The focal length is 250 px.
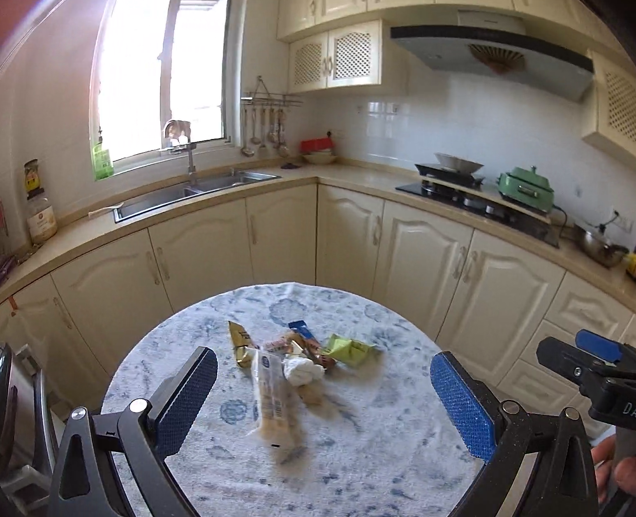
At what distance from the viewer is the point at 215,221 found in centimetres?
102.3

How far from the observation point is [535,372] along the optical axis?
0.811m

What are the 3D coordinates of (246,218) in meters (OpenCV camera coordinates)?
(-0.318, -0.182, 1.139)

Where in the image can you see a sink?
(190, 192)

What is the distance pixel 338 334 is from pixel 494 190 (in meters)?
1.091

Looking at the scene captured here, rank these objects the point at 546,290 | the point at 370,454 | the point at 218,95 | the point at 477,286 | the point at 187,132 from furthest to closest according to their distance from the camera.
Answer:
1. the point at 218,95
2. the point at 187,132
3. the point at 477,286
4. the point at 546,290
5. the point at 370,454

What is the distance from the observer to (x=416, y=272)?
3.789ft

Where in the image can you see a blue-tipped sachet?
(302, 329)

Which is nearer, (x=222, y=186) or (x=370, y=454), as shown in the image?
(x=370, y=454)

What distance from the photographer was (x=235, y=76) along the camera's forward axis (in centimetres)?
134.1

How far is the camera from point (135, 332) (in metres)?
0.873

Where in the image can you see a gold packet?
(239, 344)

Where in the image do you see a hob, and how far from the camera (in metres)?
[466, 188], 0.936 metres

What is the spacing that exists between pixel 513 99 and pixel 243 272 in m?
1.665

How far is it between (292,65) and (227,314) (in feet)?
5.740

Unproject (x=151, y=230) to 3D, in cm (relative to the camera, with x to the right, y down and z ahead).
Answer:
(-61.3, -11.4, 82.6)

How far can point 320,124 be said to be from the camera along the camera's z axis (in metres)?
1.858

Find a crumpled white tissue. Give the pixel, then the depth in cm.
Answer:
(301, 370), 32.6 cm

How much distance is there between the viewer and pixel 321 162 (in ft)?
5.955

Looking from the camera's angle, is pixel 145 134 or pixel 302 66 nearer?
pixel 145 134

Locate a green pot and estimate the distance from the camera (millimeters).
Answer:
[525, 187], 770 millimeters

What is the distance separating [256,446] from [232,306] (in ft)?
0.957

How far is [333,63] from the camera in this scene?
49.20 inches
